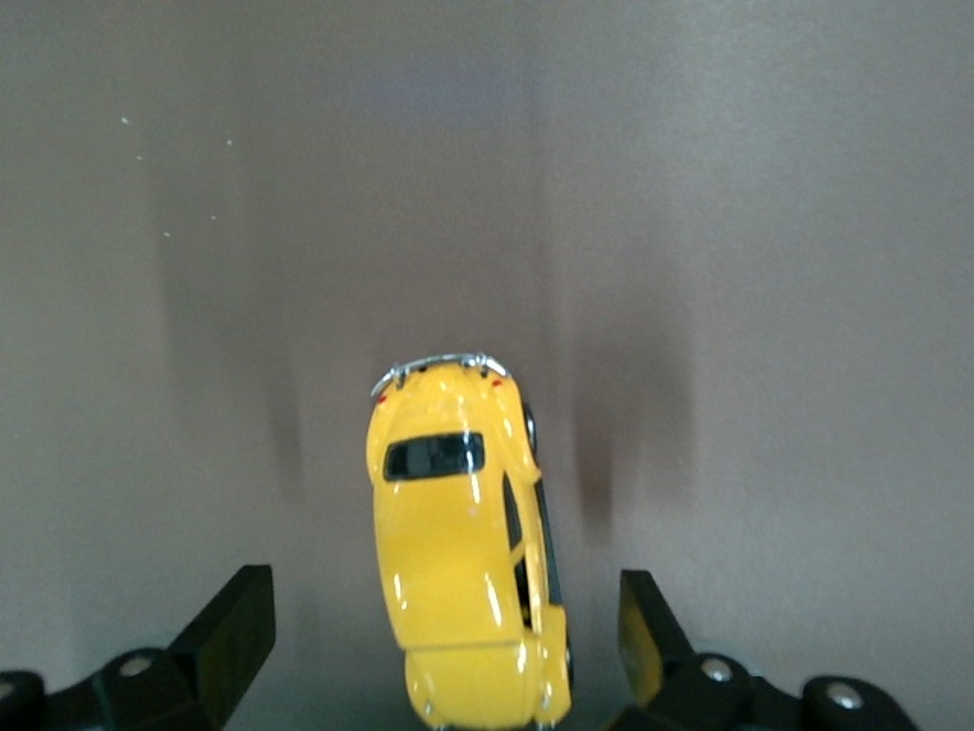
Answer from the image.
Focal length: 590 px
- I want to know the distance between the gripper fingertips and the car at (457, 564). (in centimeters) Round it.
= 2
